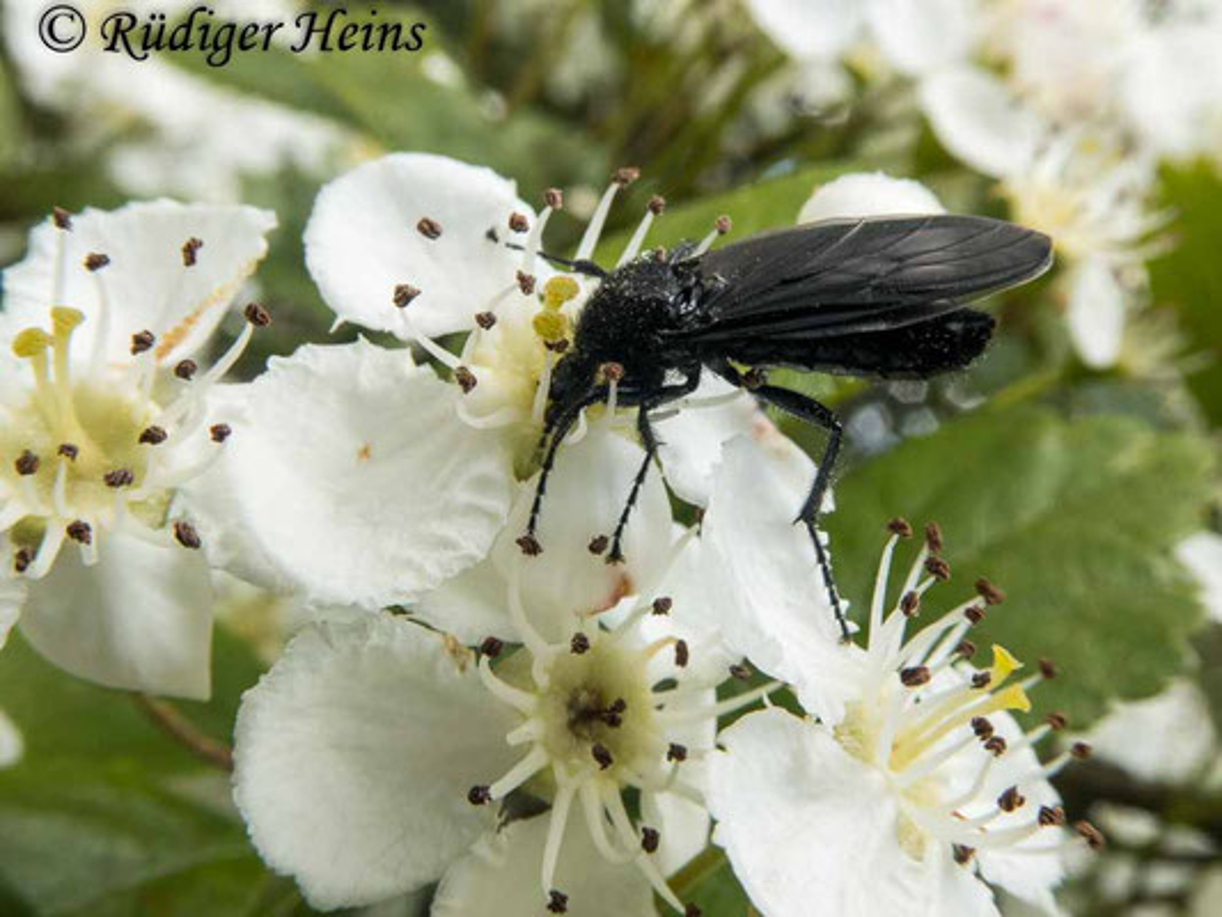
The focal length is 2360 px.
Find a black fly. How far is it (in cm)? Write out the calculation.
Location: (785, 326)
Endpoints: (551, 395), (1051, 248)
Apparent size = sqrt((1051 - 551)^2 + (395 - 248)^2) = 521 px
Physical size ≈ 1.1 cm
Distance = focal length * physical size / apparent size = 2360 * 1.1 / 521 = 5.0 cm
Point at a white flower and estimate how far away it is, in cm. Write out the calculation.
Location: (411, 429)
Endpoints: (255, 576), (627, 173)
Apparent size = sqrt((627 - 255)^2 + (576 - 173)^2) = 548 px
Physical size ≈ 1.2 cm
Distance = focal length * physical size / apparent size = 2360 * 1.2 / 548 = 5.2 cm
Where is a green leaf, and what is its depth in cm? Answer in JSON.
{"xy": [1048, 539], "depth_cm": 6.4}
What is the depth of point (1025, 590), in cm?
6.2
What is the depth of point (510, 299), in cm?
5.4
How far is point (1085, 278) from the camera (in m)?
0.074
